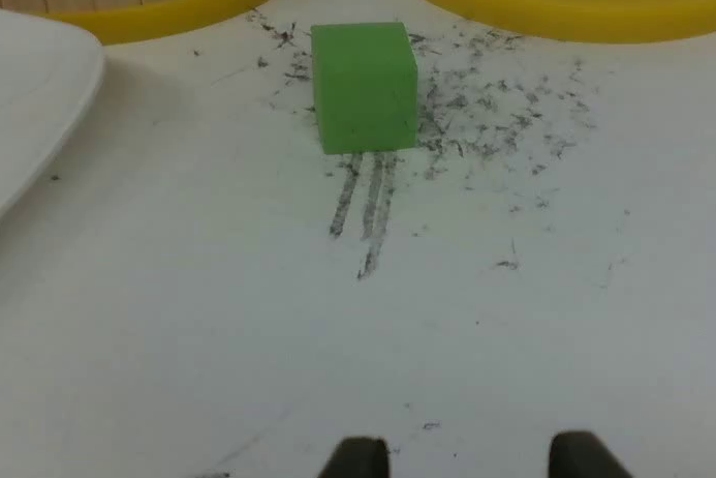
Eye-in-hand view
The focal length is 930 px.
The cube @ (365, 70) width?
3.6 cm
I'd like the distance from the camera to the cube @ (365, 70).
32.5 cm
